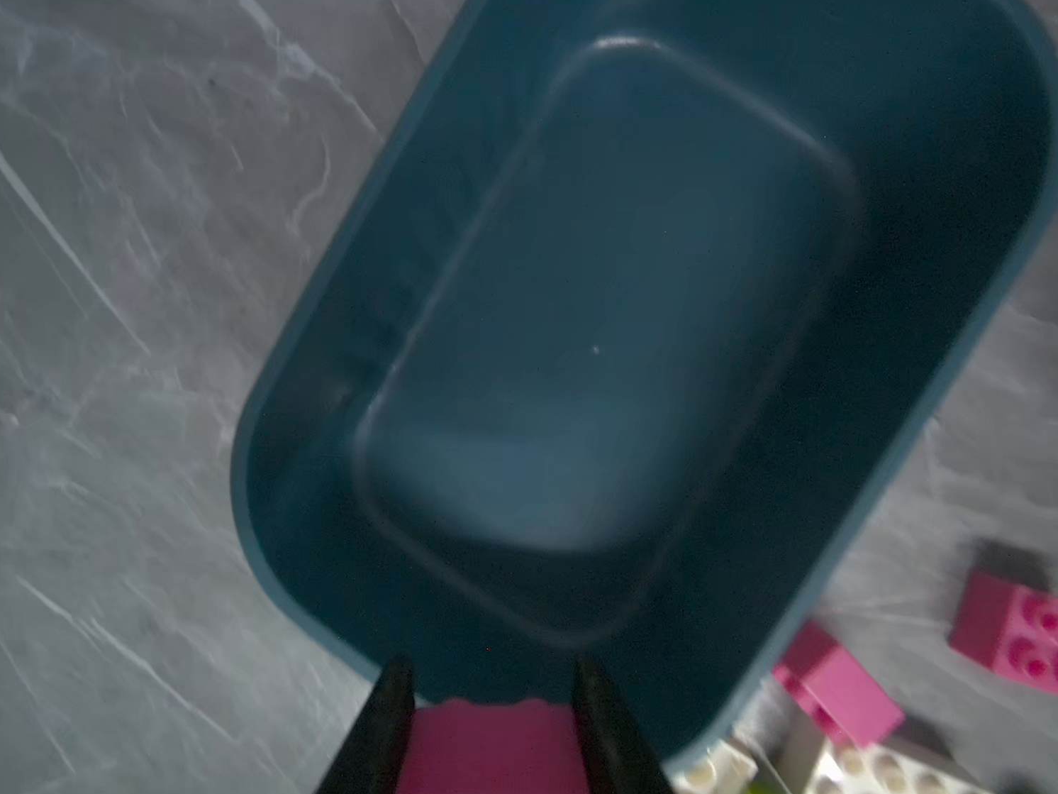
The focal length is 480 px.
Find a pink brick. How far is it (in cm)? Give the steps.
Pixel: (1033, 636)
Opposite edges: (1017, 681), (1046, 593)
Span in the image = sqrt((1046 - 1017)**2 + (681 - 593)**2) = 93 px
Physical span ~ 3.1 cm
Depth = focal length * physical span / span in the image = 480 * 3.1 / 93 = 16.0 cm
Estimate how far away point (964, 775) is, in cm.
18.4
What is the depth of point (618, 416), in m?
0.19
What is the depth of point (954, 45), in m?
0.14
